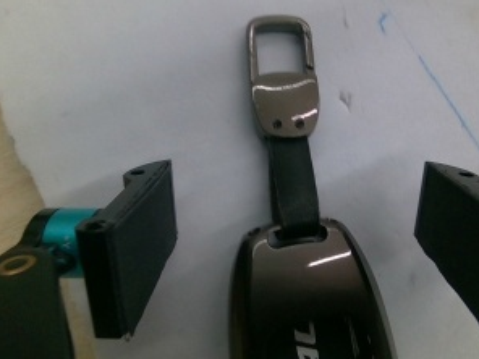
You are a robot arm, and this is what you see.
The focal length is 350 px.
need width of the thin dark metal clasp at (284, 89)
Something like 0.8 inches.
